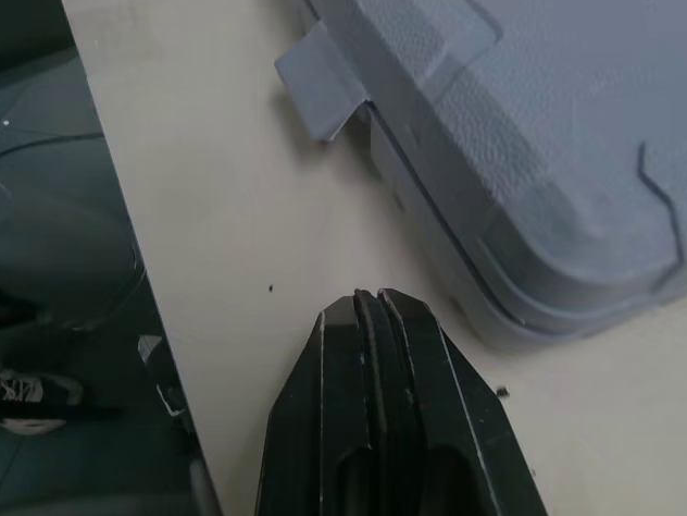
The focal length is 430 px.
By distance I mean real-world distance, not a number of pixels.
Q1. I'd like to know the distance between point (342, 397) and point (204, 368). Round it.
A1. 0.05 m

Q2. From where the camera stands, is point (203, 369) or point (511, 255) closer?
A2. point (511, 255)

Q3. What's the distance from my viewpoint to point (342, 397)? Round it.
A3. 0.06 m

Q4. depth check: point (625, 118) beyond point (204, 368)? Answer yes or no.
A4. no

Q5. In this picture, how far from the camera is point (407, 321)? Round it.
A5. 0.07 m

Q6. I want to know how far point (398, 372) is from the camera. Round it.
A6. 0.07 m

